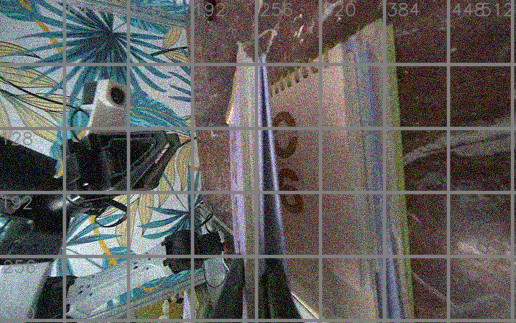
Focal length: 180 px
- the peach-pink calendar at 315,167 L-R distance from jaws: Right by 4.2 centimeters
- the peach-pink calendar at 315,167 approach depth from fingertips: 4.8 centimeters
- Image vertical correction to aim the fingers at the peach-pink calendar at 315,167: Up
